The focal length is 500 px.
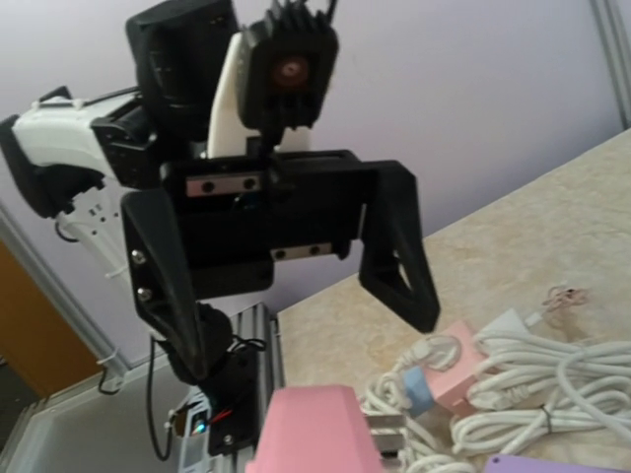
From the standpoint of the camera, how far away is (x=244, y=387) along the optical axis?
66.7cm

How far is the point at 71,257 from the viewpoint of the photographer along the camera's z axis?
2.640 feet

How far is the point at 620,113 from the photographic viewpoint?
31.18 inches

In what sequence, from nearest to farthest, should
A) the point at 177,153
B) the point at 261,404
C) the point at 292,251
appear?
the point at 292,251 < the point at 177,153 < the point at 261,404

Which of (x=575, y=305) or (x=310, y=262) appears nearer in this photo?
(x=575, y=305)

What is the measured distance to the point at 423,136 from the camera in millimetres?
775

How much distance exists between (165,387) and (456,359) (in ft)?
1.718

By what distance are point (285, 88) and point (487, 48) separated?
64.6cm

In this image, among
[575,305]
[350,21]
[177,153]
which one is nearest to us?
[177,153]

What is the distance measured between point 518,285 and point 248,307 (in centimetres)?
46.7

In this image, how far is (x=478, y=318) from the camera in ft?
1.922

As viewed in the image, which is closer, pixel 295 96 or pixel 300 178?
pixel 295 96

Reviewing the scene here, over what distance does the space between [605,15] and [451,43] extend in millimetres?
274

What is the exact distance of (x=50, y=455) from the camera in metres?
0.761

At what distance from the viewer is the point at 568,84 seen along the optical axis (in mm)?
764

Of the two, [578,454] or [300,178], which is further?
[578,454]

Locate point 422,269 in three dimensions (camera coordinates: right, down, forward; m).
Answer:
(0.047, 0.014, 0.209)

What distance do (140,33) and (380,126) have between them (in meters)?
0.534

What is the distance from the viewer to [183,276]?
0.188 metres

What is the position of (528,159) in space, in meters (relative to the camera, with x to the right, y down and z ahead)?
(0.370, -0.132, 0.808)

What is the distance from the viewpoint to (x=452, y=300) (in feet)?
2.088

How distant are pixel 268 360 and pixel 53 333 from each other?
124.2 centimetres

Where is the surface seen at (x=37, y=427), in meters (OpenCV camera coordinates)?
(-0.526, 0.367, 0.864)
